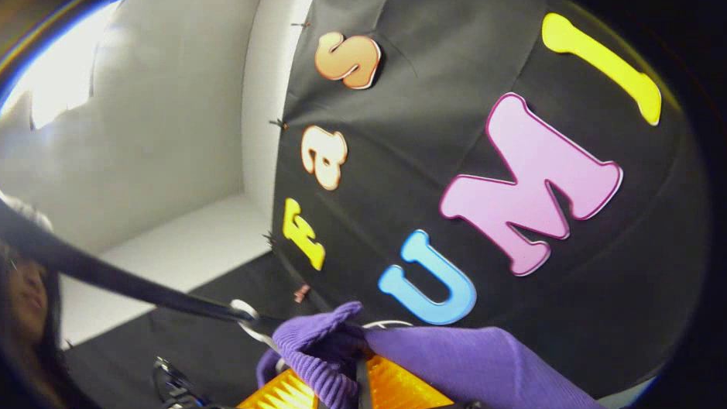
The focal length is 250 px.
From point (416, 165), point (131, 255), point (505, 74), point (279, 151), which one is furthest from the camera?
point (131, 255)

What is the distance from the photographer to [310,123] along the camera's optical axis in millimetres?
829

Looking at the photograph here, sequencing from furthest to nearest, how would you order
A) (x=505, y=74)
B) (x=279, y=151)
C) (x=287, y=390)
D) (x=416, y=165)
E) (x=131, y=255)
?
(x=131, y=255) > (x=279, y=151) > (x=416, y=165) > (x=505, y=74) > (x=287, y=390)

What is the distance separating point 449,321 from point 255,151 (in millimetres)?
2134

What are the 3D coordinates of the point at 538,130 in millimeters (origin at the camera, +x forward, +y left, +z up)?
(358, -328, 167)

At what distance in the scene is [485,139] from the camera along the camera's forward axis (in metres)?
0.454

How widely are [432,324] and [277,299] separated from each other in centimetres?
84.6

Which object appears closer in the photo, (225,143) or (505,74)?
(505,74)

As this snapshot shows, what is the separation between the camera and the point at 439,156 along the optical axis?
0.544 metres

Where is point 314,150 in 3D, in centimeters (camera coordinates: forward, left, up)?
(85.9, 17.0, 22.2)

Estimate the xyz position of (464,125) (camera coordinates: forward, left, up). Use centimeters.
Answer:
(47.7, -21.8, 19.5)

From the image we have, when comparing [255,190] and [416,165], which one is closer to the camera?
[416,165]

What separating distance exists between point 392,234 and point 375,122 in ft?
1.188

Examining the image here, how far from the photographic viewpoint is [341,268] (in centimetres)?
94.8

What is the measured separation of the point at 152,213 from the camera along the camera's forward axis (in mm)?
1899

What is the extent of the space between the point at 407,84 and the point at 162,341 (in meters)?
1.845

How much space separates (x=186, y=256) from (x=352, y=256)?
1970 mm

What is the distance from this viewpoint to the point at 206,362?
0.888 m

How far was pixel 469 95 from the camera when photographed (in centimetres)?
44.4

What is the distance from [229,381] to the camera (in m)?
0.845

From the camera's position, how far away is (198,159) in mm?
2026

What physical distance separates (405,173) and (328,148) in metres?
0.309

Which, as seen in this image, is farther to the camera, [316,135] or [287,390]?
[316,135]
